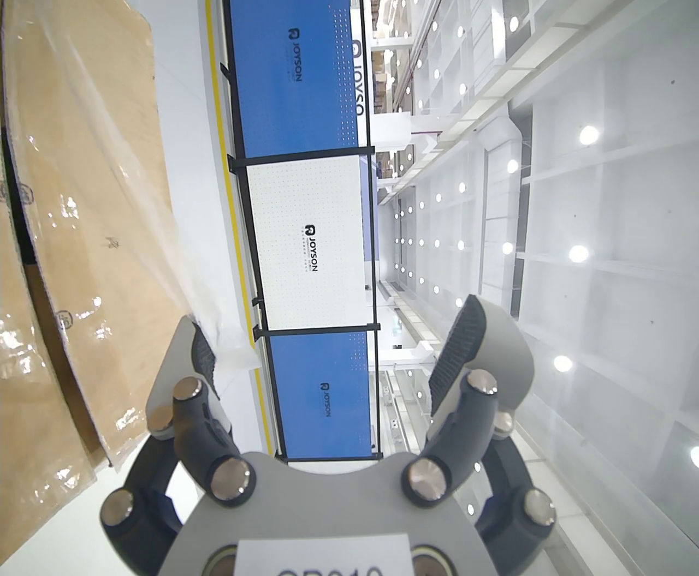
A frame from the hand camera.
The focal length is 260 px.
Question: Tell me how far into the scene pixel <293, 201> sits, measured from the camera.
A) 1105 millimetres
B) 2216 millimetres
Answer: B) 2216 millimetres

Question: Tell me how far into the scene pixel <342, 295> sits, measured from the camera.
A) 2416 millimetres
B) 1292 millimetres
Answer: A) 2416 millimetres

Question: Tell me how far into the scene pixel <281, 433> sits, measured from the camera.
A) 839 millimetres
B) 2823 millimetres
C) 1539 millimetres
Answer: B) 2823 millimetres

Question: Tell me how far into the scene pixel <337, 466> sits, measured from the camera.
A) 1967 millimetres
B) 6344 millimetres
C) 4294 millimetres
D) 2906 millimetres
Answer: D) 2906 millimetres

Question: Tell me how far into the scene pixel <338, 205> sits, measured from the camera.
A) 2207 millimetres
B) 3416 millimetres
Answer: A) 2207 millimetres

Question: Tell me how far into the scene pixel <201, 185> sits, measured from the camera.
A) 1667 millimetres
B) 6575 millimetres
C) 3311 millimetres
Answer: A) 1667 millimetres

